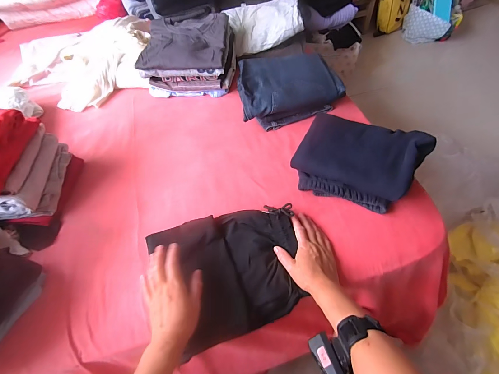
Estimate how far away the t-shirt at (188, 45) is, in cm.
82.2
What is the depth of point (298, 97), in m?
0.72
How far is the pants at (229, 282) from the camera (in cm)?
51.5
